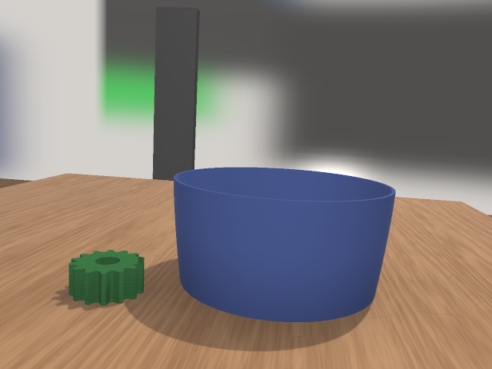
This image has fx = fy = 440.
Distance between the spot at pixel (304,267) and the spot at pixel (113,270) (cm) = 10.4
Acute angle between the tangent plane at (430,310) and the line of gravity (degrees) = 90
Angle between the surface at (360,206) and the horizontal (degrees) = 88
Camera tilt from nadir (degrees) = 81
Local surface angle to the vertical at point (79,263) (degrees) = 87
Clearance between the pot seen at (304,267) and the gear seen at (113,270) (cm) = 2.1
